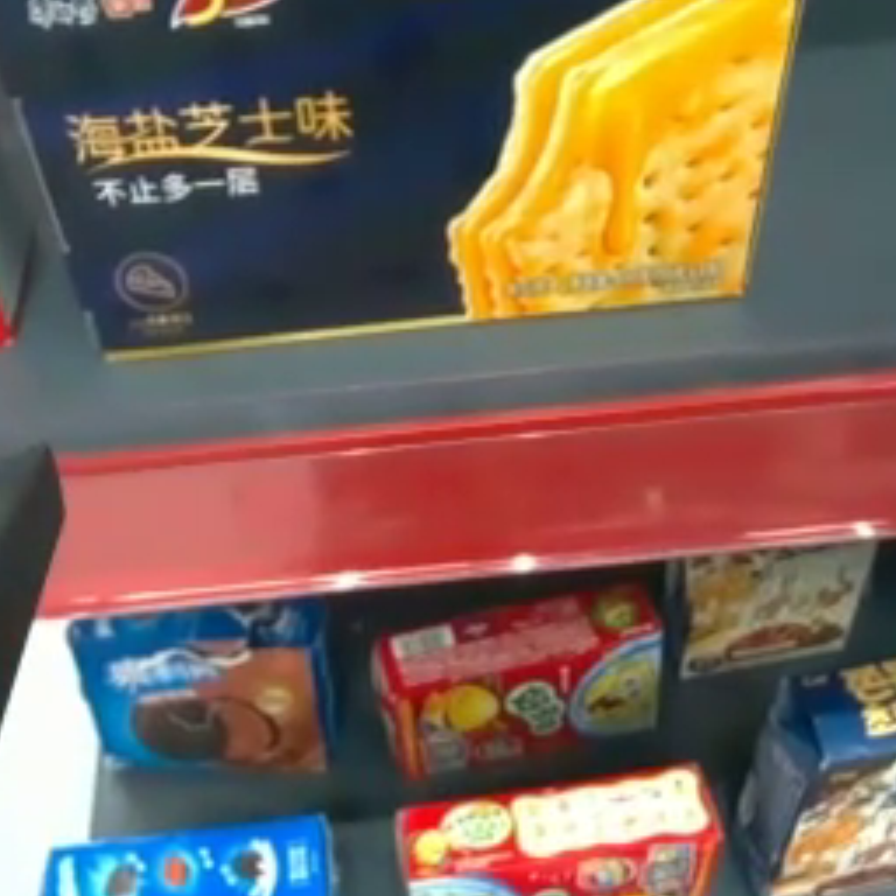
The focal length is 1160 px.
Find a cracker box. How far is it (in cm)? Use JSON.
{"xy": [568, 859], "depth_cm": 52.3}
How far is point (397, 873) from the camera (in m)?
0.57
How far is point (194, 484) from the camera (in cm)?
25.3
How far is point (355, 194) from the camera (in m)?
0.24
